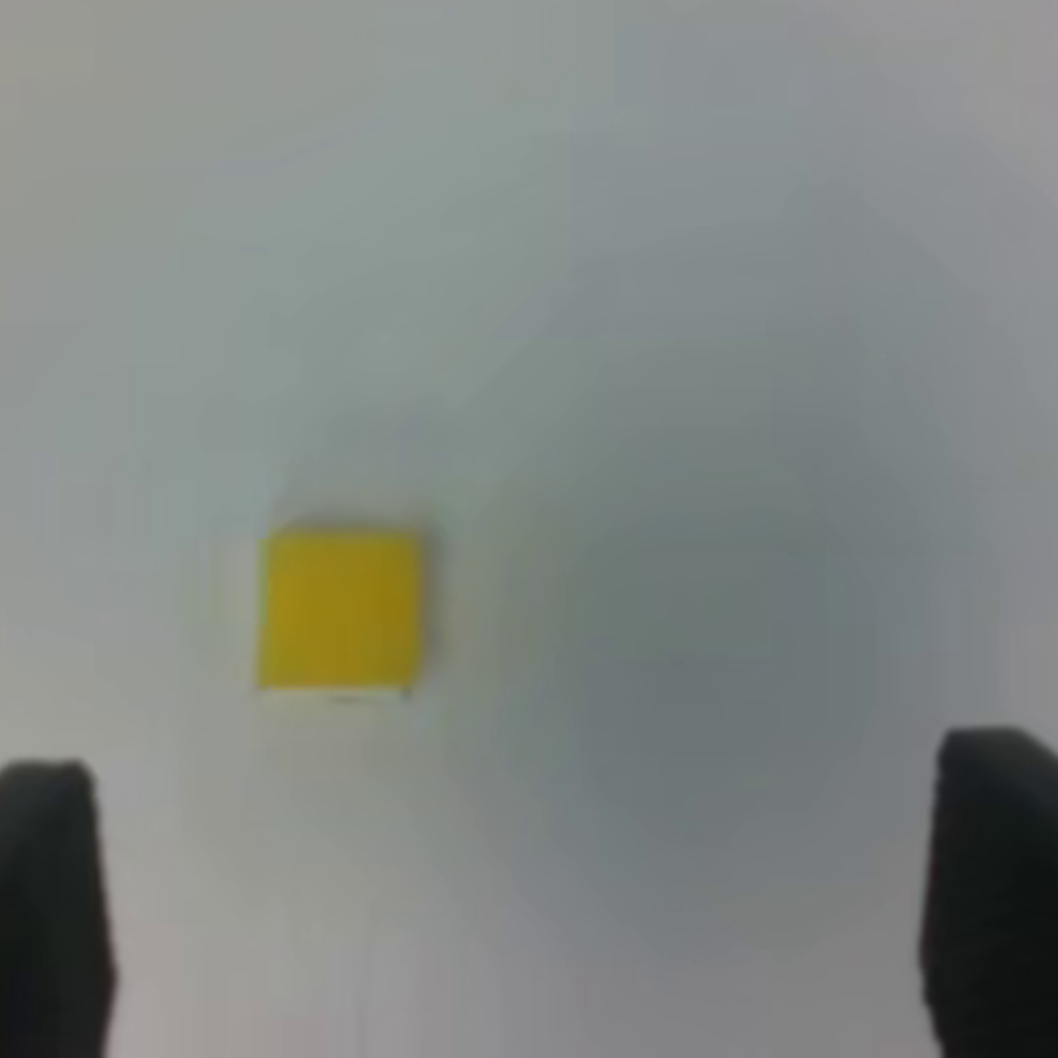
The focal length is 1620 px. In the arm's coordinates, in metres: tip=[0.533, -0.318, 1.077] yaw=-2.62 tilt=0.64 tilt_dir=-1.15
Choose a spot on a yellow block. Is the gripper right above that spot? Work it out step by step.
Yellow block: at (342, 626)
Going straight down, the gripper lands at: (360, 825)
Error right in the picture ≈ -0.007 m
Error up in the picture ≈ 0.049 m
Picture right, in the arm's axes = (cos(yaw), sin(yaw)) = (cos(-2.62), sin(-2.62)) = (-0.867, -0.498)
Picture up, in the arm's axes = (-sin(yaw), cos(yaw)) = (0.498, -0.867)
Move = error right * picture right + error up * picture up = -0.007 * (-0.867, -0.498) + 0.049 * (0.498, -0.867) = (0.030, -0.039) m
Target = tip + move = (0.533, -0.318) + (0.030, -0.039) = (0.563, -0.357) m
Distance to move = sqrt(0.030^2 + (-0.039)^2) = 0.049 m
Lined up (within 0.02 m)? 0.049 >= 0.02, so no
